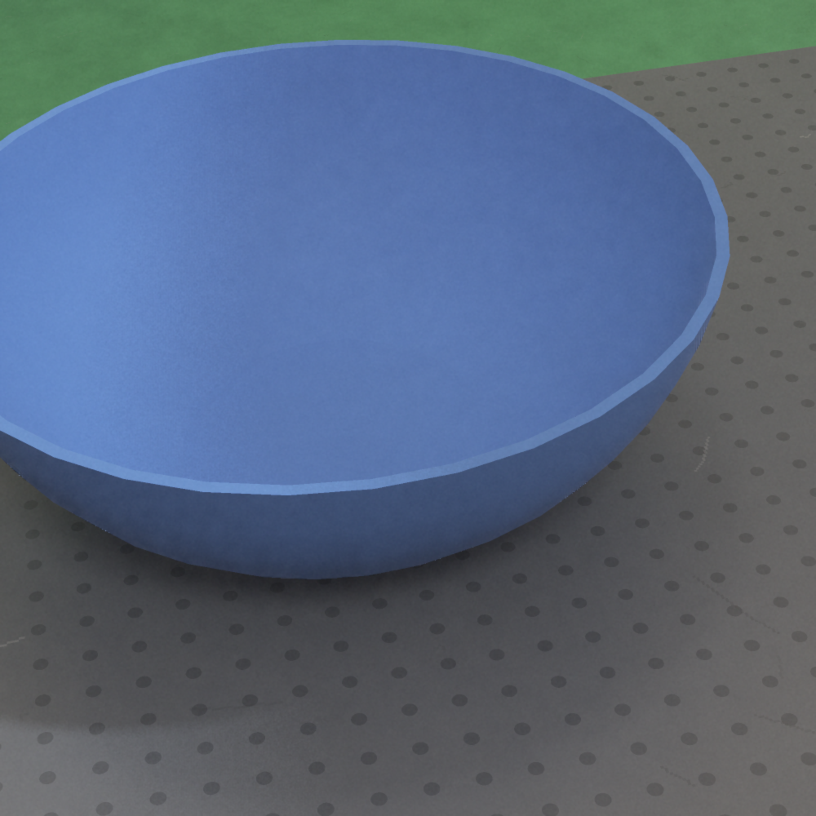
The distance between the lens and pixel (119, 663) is 40 centimeters.
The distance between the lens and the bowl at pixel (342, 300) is 50 centimeters.
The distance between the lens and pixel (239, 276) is 49 centimeters.
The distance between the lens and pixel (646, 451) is 45 centimeters.
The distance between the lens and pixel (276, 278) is 50 centimeters.
